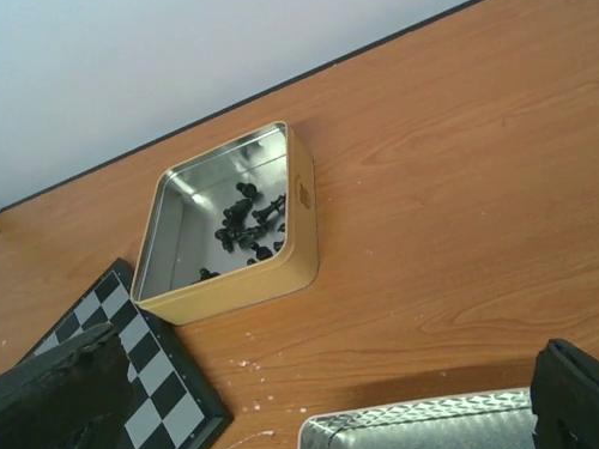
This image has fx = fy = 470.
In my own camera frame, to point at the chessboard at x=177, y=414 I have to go down.
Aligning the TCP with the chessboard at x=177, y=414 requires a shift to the left.
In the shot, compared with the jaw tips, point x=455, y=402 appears lower.
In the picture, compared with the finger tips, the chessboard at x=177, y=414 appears lower.
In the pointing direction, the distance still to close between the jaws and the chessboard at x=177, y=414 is 7.7 inches.
